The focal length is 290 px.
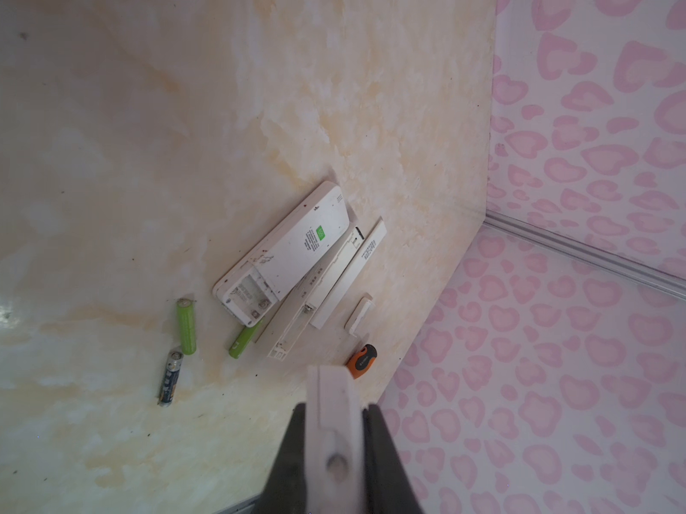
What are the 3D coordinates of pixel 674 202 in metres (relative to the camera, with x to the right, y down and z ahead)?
(0.572, -0.088, 0.514)

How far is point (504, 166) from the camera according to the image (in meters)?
0.671

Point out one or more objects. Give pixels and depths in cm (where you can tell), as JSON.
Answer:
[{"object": "wider white remote", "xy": [286, 254], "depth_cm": 24.2}, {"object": "black battery", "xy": [169, 377], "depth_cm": 21.3}, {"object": "flat cover strip", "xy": [348, 275]}]

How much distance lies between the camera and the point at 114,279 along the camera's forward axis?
16.5 centimetres

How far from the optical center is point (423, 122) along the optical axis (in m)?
0.360

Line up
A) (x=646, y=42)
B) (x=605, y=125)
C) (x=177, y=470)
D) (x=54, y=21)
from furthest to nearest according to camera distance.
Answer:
(x=605, y=125), (x=646, y=42), (x=177, y=470), (x=54, y=21)

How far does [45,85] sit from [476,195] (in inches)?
27.53

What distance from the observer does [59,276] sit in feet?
0.474

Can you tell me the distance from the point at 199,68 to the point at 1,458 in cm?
23.5

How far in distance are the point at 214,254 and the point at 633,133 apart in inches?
24.52

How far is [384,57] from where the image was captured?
0.858 ft

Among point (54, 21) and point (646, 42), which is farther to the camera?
point (646, 42)

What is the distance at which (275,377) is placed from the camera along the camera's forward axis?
0.340 m

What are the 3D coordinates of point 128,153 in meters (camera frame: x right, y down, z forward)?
(-0.111, -0.050, 0.146)

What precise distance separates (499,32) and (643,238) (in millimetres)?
515

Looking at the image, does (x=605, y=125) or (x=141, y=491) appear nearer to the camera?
(x=141, y=491)

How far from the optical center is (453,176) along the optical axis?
51.1 centimetres

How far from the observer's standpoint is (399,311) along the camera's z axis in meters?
0.585
